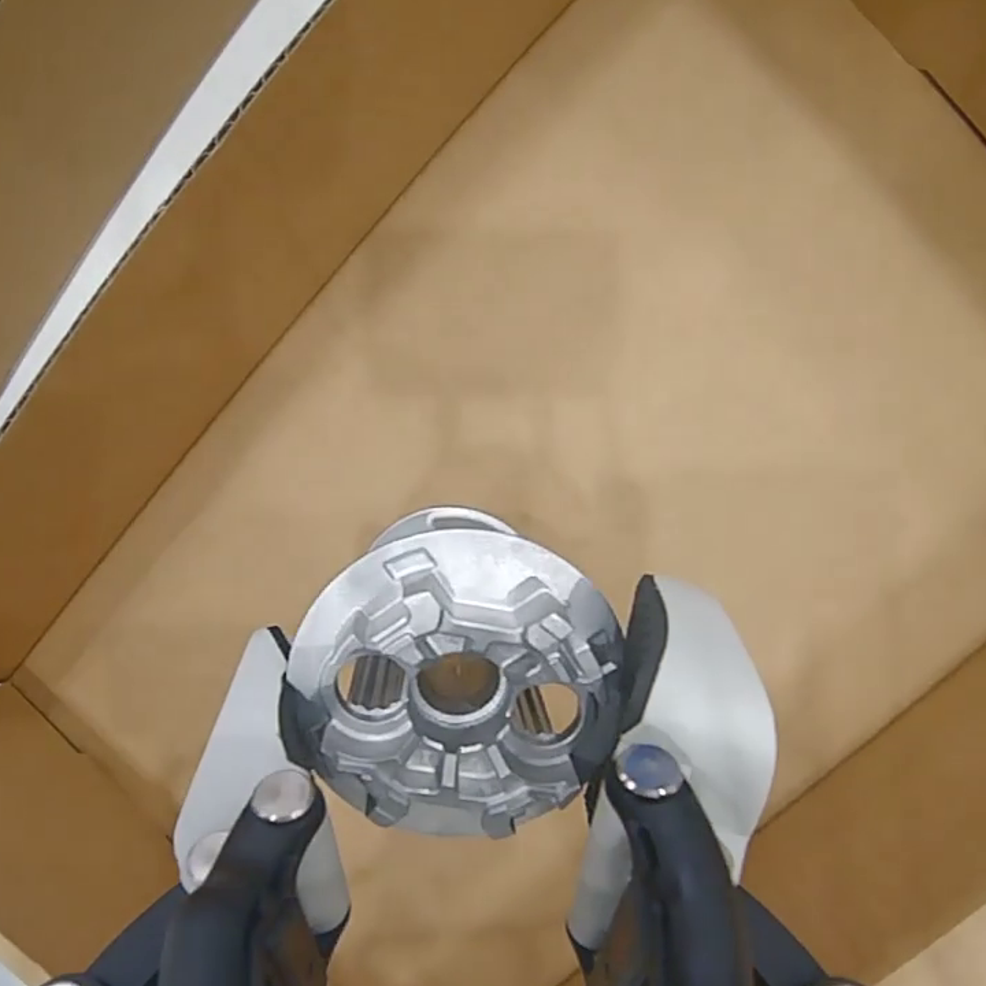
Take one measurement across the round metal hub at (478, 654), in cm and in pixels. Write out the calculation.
Physical size ≈ 5.4 cm
Opposite edges: (361, 808), (555, 556)
Apparent size = sqrt((555 - 361)^2 + (808 - 556)^2) = 318 px
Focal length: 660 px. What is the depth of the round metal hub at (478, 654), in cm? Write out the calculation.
Depth = focal length * physical size / apparent size = 660 * 5.4 / 318 = 11.2 cm
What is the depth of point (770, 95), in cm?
16.6
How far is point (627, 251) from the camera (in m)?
0.176
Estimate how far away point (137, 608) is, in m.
0.208
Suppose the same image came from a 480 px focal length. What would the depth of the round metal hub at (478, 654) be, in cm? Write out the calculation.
Depth = focal length * physical size / apparent size = 480 * 5.4 / 318 = 8.2 cm
